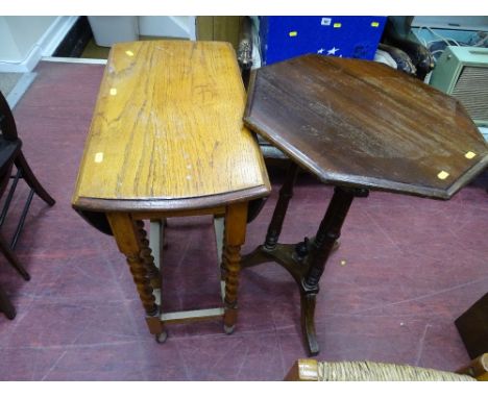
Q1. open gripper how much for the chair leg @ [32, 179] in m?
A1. Around 0.04 m

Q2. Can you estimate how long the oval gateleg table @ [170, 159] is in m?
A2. Around 0.91 m

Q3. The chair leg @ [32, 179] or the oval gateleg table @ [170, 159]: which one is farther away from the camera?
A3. The chair leg

